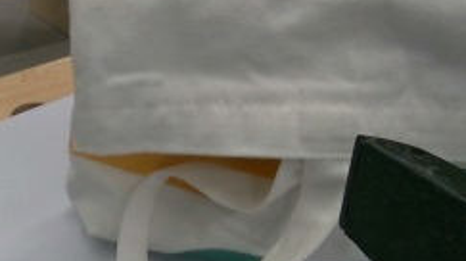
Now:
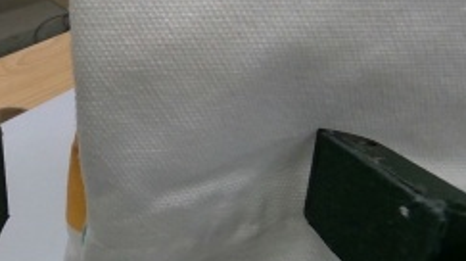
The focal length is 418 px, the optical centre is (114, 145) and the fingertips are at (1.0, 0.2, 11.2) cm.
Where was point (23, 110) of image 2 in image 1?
[39, 104]
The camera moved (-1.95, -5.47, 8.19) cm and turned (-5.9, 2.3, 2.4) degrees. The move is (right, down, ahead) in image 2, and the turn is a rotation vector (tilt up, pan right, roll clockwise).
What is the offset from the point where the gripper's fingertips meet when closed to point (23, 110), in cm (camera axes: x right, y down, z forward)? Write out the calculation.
In image 1: (39, 104)
Lens distortion: small
With the camera's turn undone = (39, 104) rotated by (5.9, -2.3, -2.4) degrees = (18, 63)
Parallax in y = 63 - 110 = -47 px
Pixels from centre = 63 - 145 = -82 px
Depth = (focal length * move down - pixels from centre * move ahead) / parallax = (418 * (-5.47) - (-82) * 8.19) / (-47) = (-2286.46 - (-671.58)) / (-47) = -1614.88 / (-47) = 34.4 cm
Right of the camera = (x - centre x) * depth / focal length = (23 - 114) * 34.4 / 418 = -7.5 cm
Down from the camera = (y - centre y) * depth / focal length = (110 - 145) * 34.4 / 418 = -2.9 cm
From the fingertips = (right, down, depth) - fingertips = (-7.5, -2.9, 34.4) - (1.0, 0.2, 11.2) = (-8.5, -3.1, 23.2) cm
Is that point where the fingertips would close? no
